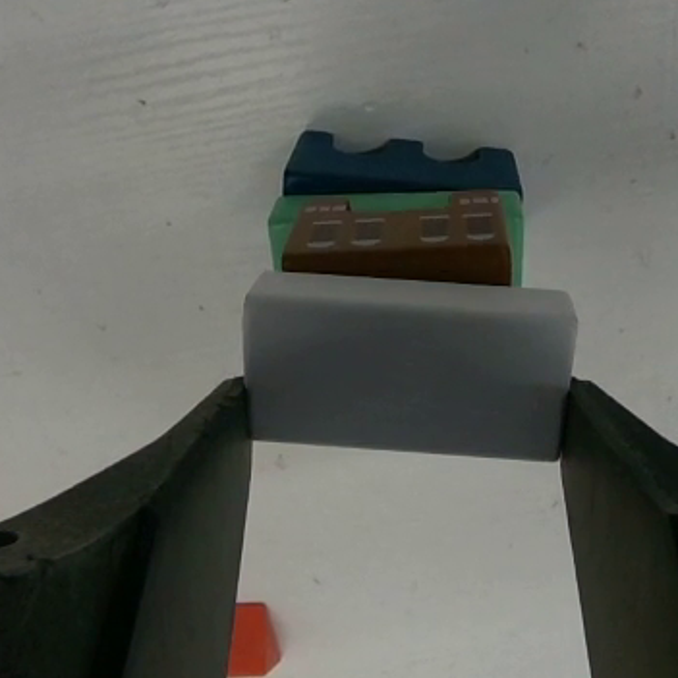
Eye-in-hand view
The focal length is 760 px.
Q1. Approaching the blue notched block located at (x=395, y=167) to sweep it over to the small red block located at (x=254, y=649): come at it from the left or right, in camera terms? Answer in JSON.
A1. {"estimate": "right"}

Q2. If a fog effect that thickens with distance were added to this image, which of the blue notched block located at (x=395, y=167) or the small red block located at (x=254, y=649) would look more washed out? Answer in JSON.
A2. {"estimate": "the small red block"}

Q3. A cursor meant for the brown windowed block located at (x=454, y=242) was placed on the small red block located at (x=254, y=649) by mistake. Which direction, as seen in this photo, corrects it: right or left? Answer in JSON.
A3. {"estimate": "right"}

Q4. If the small red block located at (x=254, y=649) were perfectly sharp in this shot, would any blur on the blue notched block located at (x=395, y=167) come from it being behind the focus or in front of the focus? Answer in JSON.
A4. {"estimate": "in front of the focus"}

Q5. Seen from the reverse side of a transparent slide of this photo, which side of the green block located at (x=286, y=205) is the blue notched block located at (x=395, y=167) on: right or left? Answer in JSON.
A5. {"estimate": "left"}

